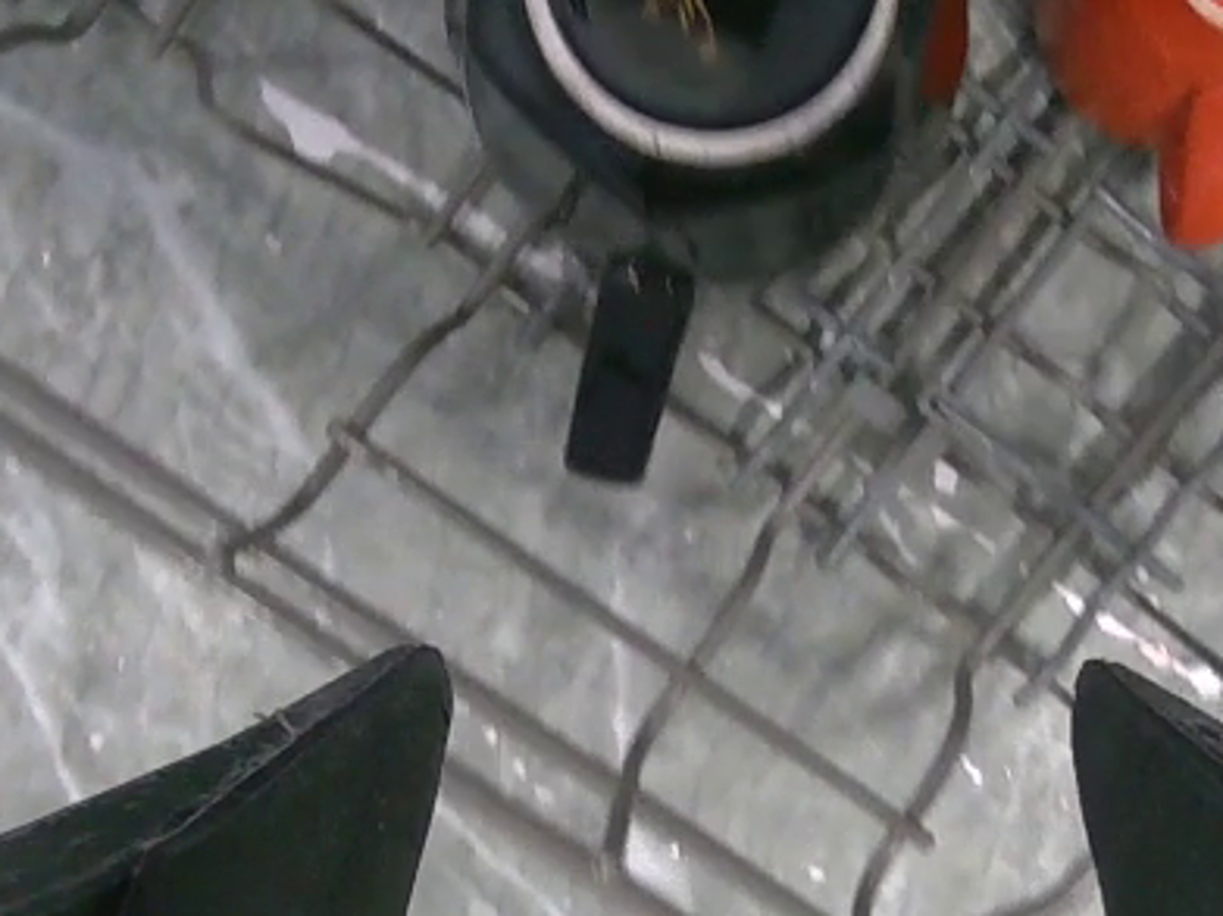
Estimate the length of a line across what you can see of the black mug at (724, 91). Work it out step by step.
True size ≈ 6.8 cm
Edges: (489, 155), (966, 26)
Size in the image = √((966 − 489)² + (155 − 26)²) = 494 px
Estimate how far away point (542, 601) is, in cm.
29.2
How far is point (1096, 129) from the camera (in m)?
0.272
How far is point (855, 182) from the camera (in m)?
0.166
